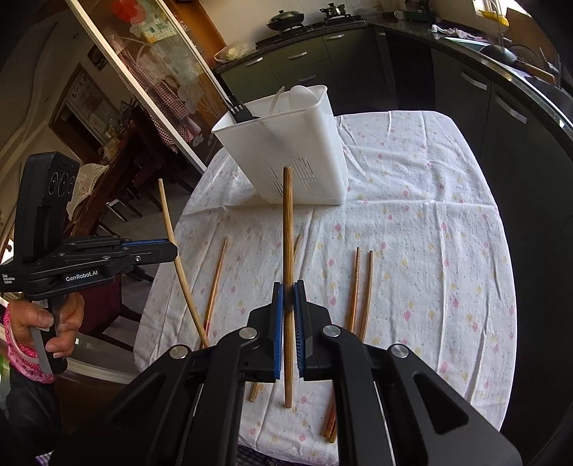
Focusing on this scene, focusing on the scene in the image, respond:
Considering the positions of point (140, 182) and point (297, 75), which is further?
point (140, 182)

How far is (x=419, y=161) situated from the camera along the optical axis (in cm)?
29.0

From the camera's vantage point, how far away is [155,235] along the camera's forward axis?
6.065 feet

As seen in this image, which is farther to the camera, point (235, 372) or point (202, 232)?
point (202, 232)

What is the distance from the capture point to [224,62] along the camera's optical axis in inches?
53.28

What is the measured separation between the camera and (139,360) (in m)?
0.298

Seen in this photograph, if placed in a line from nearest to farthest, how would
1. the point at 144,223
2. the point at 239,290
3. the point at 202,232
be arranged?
the point at 239,290 → the point at 202,232 → the point at 144,223

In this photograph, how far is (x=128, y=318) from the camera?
1021 millimetres

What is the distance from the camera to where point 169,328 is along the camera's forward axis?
31.3 centimetres

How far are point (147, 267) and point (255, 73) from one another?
1.883 m

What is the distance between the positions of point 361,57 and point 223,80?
1125 mm

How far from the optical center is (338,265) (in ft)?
0.868

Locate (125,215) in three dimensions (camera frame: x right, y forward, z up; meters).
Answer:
(-2.153, 2.424, 0.288)

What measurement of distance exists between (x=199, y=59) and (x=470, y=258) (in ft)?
6.257

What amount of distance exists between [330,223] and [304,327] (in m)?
0.228

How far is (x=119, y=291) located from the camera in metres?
1.024

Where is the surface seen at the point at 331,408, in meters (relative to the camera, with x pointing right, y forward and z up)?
(0.049, 0.175, -0.178)

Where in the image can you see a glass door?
[143, 79]
